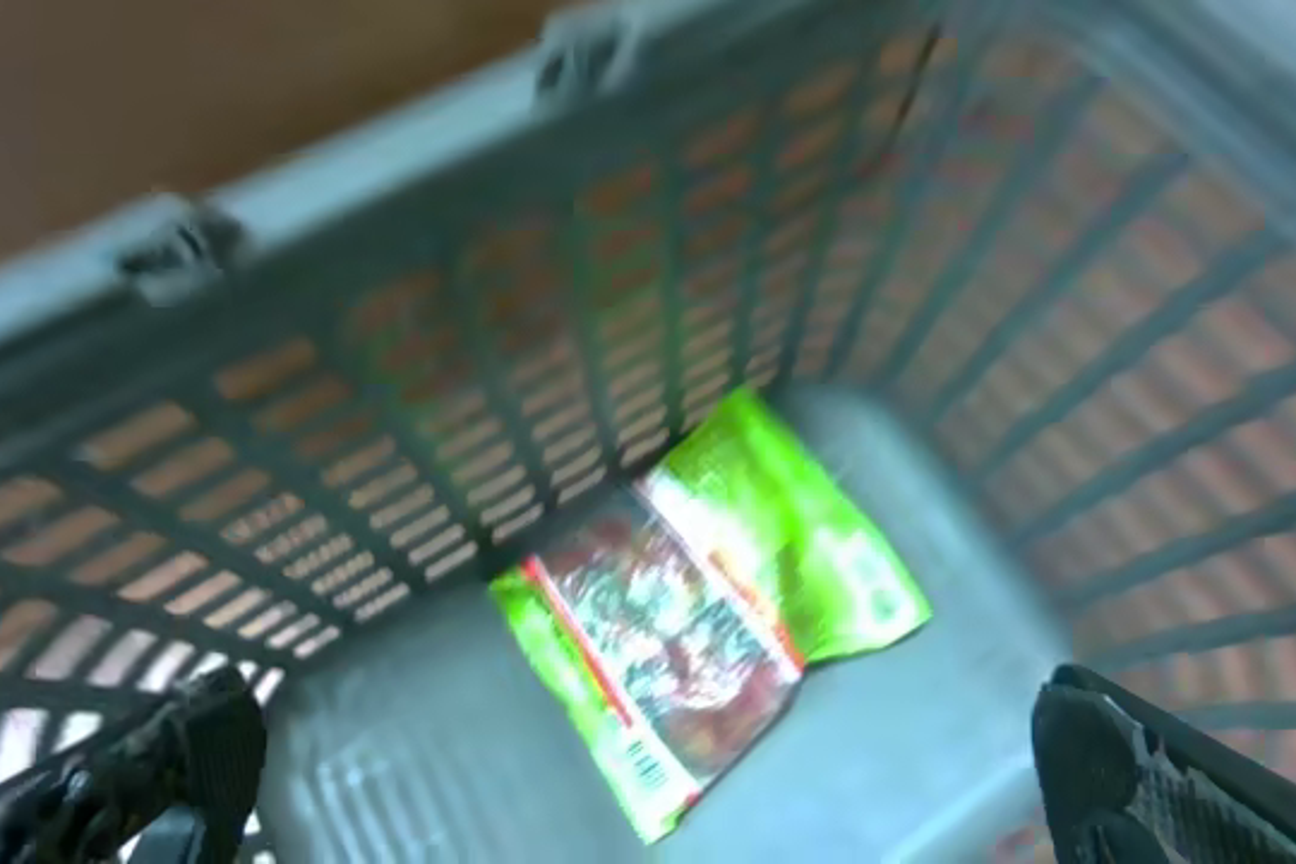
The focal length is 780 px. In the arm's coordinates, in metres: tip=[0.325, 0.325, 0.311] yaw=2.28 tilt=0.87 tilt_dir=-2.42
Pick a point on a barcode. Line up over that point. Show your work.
Barcode: at (646, 766)
Going straight down, the gripper lands at: (653, 756)
Error right in the image ≈ -0.002 m
Error up in the image ≈ -0.004 m
Image right, in the arm's axes = (cos(yaw), sin(yaw)) = (cos(2.28), sin(2.28)) = (-0.651, 0.759)
Image up, in the arm's axes = (-sin(yaw), cos(yaw)) = (-0.759, -0.651)
Move = error right × image right + error up × image up = -0.002 × (-0.651, 0.759) + (-0.004) × (-0.759, -0.651) = (0.004, 0.001) m
Target = tip + move = (0.325, 0.325) + (0.004, 0.001) = (0.329, 0.326) m
Distance to move = √(0.004² + 0.001²) = 0.004 m
Lined up already (within 0.02 m)? 0.004 < 0.02, so yes
